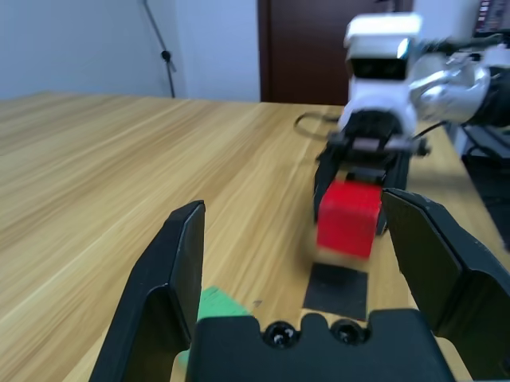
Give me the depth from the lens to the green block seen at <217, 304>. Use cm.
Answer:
~20.9 centimetres
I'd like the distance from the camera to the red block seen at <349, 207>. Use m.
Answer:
~0.221 metres
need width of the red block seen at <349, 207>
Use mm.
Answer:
~39 millimetres
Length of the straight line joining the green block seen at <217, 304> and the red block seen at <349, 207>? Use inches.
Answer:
~4.4 inches
